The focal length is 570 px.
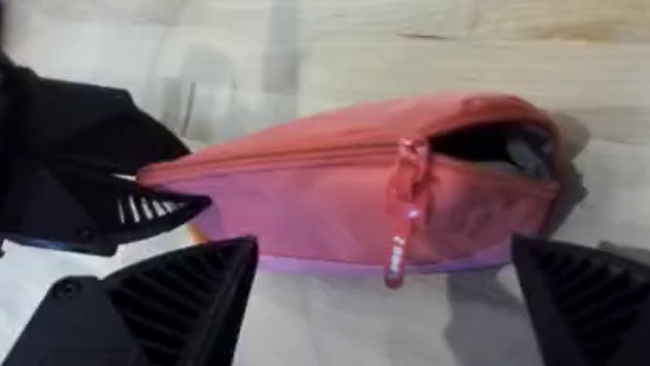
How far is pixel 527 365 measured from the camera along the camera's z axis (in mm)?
258

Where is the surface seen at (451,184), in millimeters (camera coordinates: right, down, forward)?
(48, 1, 211)

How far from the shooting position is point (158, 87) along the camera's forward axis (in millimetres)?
509

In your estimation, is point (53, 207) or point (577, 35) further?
point (53, 207)

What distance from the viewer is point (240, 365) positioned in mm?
388

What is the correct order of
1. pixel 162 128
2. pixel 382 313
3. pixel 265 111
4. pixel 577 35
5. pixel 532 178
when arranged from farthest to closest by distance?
1. pixel 265 111
2. pixel 162 128
3. pixel 382 313
4. pixel 577 35
5. pixel 532 178

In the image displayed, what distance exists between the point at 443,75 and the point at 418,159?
12.1cm

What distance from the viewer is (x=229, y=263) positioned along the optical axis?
6.61 inches

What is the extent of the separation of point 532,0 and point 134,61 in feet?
1.243

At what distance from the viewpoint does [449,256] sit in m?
0.247

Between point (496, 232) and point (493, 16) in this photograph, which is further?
point (493, 16)

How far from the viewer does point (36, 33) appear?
0.701 meters

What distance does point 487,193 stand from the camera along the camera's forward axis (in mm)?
217

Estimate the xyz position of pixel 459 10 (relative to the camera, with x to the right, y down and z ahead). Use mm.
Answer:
(75, -96, 315)

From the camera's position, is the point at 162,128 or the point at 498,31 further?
the point at 162,128

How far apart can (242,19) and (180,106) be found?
0.300ft

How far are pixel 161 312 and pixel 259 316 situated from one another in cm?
24.3

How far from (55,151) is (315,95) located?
15.5 cm

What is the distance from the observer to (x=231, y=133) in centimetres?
43.3

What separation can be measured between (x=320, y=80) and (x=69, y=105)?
148mm

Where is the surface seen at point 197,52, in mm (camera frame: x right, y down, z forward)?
(-103, -106, 479)

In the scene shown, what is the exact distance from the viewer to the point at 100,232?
31.5 cm

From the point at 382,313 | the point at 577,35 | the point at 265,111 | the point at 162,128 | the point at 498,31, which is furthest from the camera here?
the point at 265,111
